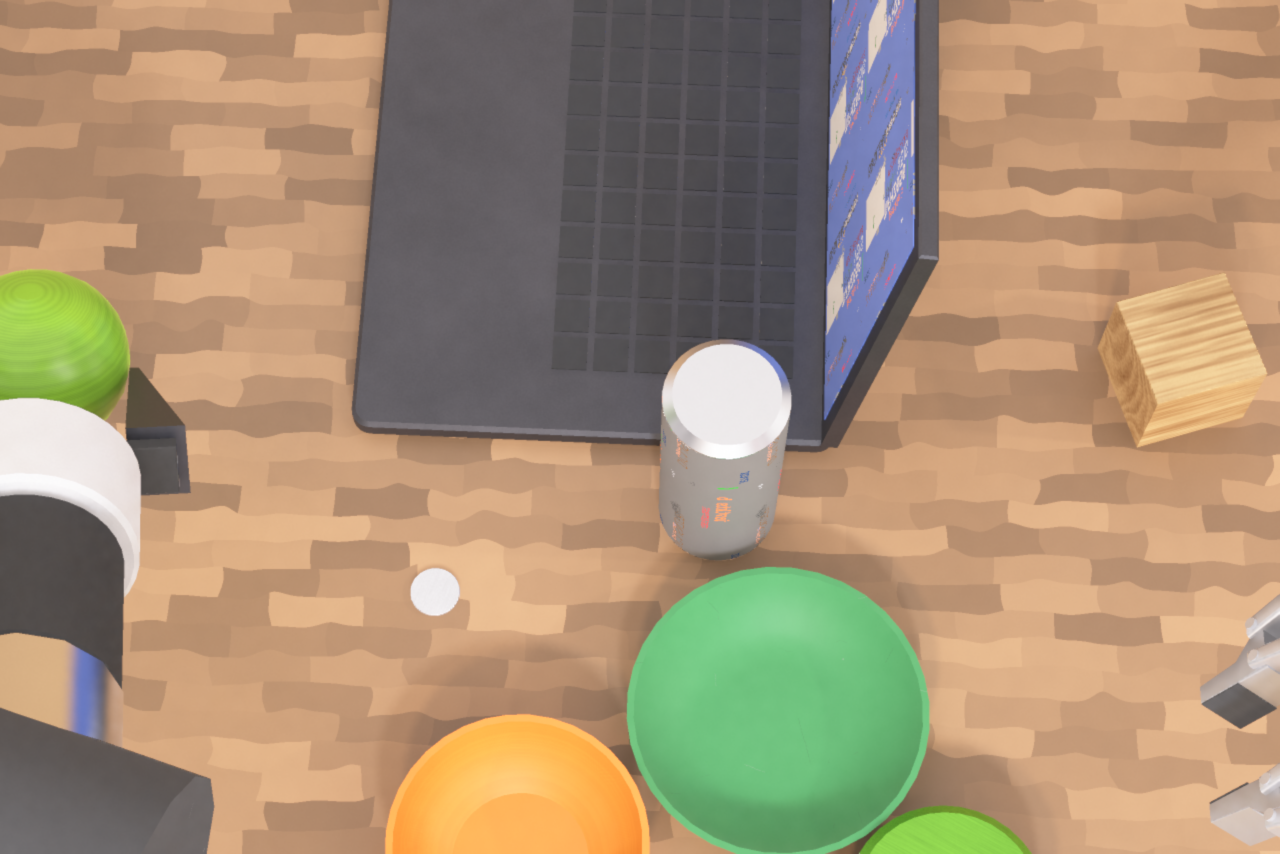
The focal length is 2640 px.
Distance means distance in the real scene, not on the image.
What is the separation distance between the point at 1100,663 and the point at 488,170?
0.367 metres

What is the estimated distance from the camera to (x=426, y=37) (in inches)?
50.38

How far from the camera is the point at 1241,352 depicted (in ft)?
3.853

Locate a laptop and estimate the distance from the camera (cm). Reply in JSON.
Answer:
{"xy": [641, 208], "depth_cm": 124.5}

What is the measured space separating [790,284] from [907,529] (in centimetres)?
12.8

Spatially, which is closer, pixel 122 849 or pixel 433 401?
pixel 122 849

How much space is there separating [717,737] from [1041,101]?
1.175 feet

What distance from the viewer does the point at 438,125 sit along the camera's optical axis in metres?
1.261

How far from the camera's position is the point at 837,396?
1.169 meters

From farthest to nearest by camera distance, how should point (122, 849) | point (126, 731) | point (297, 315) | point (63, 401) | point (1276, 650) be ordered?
1. point (297, 315)
2. point (126, 731)
3. point (63, 401)
4. point (1276, 650)
5. point (122, 849)

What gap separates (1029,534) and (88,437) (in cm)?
44.1

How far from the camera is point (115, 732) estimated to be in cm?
89.9

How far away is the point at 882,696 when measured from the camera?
115.6 centimetres

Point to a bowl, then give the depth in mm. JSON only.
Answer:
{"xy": [778, 712], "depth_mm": 1161}

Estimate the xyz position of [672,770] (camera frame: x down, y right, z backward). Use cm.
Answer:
(14.9, 1.4, -114.1)

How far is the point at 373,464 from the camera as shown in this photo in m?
1.208

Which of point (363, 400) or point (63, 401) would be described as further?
point (363, 400)

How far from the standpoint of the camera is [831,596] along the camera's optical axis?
1162 millimetres

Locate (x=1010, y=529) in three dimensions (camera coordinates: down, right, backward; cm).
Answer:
(4.7, 16.8, -119.8)
